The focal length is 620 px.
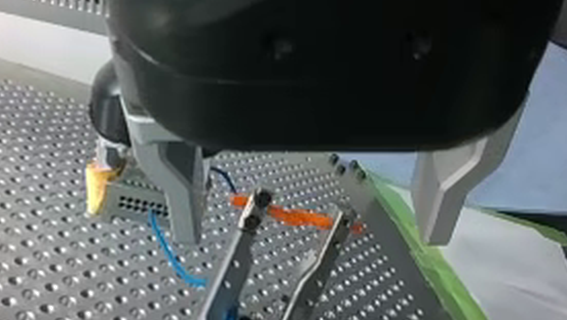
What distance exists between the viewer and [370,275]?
0.53 m

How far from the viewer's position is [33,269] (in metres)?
0.36

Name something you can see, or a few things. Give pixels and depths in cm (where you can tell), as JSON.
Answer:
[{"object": "orange-tipped clip", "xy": [288, 216]}, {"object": "thin post", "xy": [233, 273], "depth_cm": 16.5}, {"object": "blue cable", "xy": [171, 257]}]

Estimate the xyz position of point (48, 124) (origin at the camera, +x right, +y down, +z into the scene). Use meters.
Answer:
(-0.212, -0.032, 0.562)

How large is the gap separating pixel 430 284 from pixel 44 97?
1.345 ft

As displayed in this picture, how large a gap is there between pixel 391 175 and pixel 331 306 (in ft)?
1.37

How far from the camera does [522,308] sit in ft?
1.95

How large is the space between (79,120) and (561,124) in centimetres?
76.6

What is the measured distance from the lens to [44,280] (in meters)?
0.36

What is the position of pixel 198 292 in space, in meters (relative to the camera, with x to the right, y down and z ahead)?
(-0.056, 0.087, 0.406)

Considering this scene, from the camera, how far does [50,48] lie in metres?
0.69

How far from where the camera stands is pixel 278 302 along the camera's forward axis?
43.3 centimetres

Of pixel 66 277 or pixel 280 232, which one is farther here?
pixel 280 232

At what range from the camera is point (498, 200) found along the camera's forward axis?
894 mm

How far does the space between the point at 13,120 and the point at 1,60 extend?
0.15 metres

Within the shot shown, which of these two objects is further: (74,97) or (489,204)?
(489,204)

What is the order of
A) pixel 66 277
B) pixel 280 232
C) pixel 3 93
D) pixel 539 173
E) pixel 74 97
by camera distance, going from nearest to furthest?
pixel 66 277 → pixel 280 232 → pixel 3 93 → pixel 74 97 → pixel 539 173

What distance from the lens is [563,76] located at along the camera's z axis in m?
1.10
